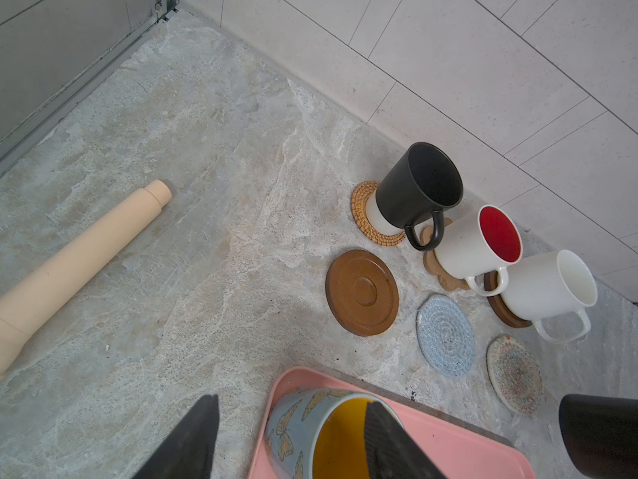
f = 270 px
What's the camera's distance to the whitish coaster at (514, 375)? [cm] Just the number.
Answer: 43.5
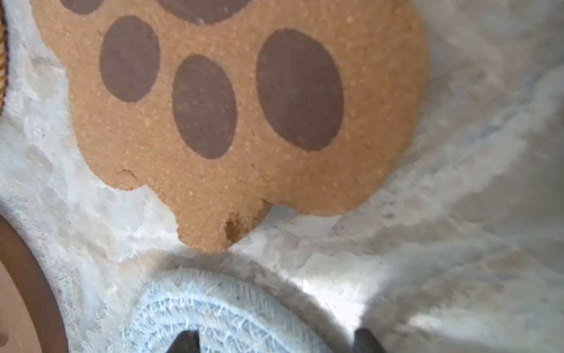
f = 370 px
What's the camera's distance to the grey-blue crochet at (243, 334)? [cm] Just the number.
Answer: 11.1
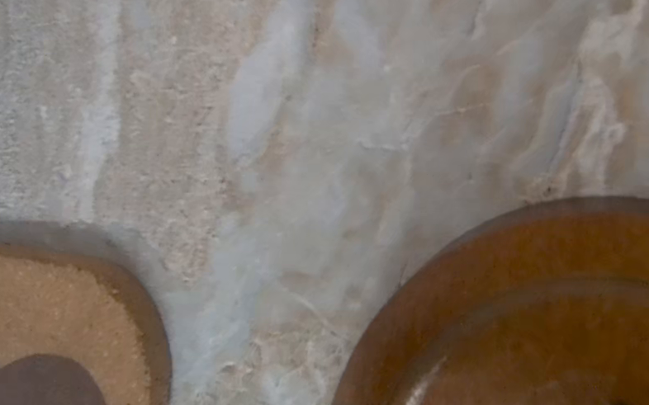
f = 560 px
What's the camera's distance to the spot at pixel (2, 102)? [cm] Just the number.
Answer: 15.8
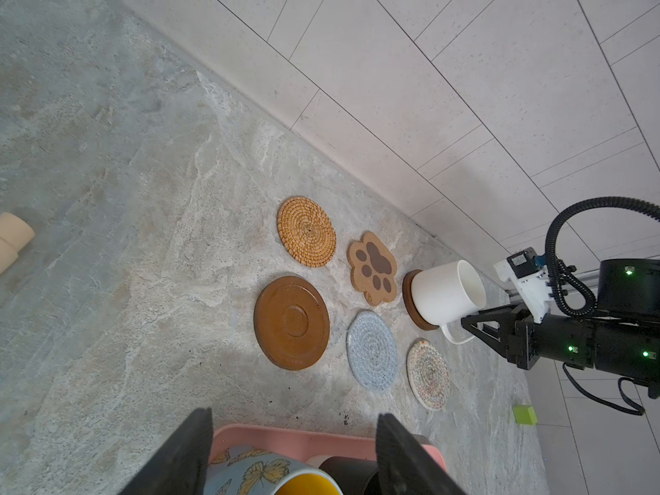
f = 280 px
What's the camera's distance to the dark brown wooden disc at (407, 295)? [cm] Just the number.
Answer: 52.9
